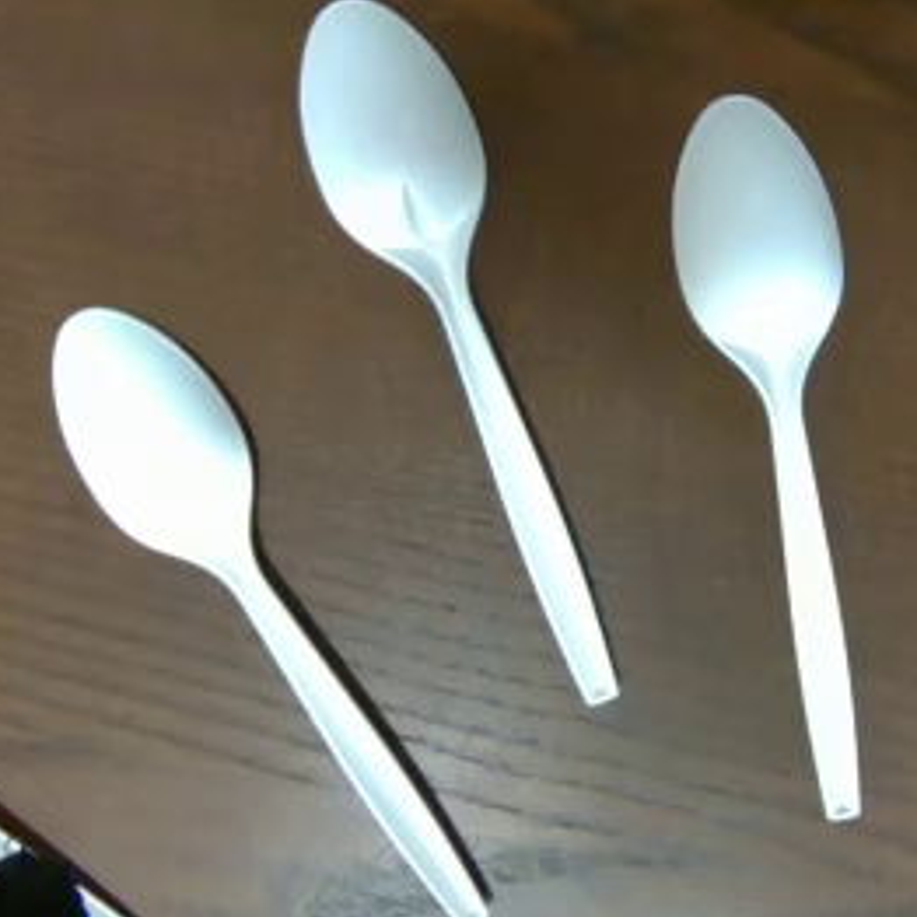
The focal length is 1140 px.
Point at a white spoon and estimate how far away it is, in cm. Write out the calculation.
Position in the image: (754, 218)
Endpoints: (738, 95), (828, 814)
Size in pixels = √((828 - 738)² + (814 - 95)²) = 725 px
Real size ≈ 16.9 cm
Distance from the camera = focal length × real size / size in pixels = 1140 × 16.9 / 725 = 26.6 cm
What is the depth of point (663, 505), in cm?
26.6
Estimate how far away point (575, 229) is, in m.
0.259
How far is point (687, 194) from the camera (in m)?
0.257
